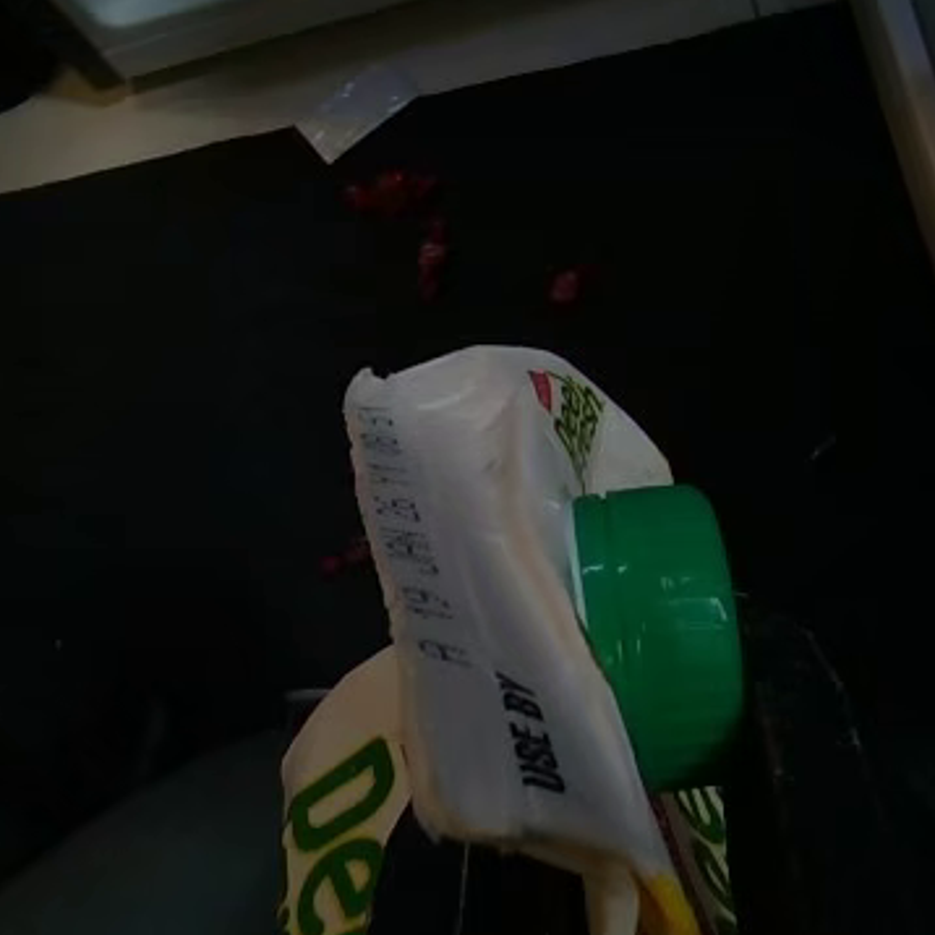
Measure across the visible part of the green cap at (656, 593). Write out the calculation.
Physical size ≈ 2.5 cm
Opposite edges: (640, 488), (686, 785)
Size in pixels = √((686 - 640)² + (785 - 488)²) = 301 px
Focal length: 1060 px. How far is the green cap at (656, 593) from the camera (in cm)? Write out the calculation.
Distance from the camera = focal length × physical size / size in pixels = 1060 × 2.5 / 301 = 8.8 cm
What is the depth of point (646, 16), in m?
0.663
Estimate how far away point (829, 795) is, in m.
0.071
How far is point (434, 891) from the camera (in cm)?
6.6
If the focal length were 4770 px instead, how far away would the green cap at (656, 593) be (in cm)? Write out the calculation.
Distance from the camera = focal length × physical size / size in pixels = 4770 × 2.5 / 301 = 39.6 cm
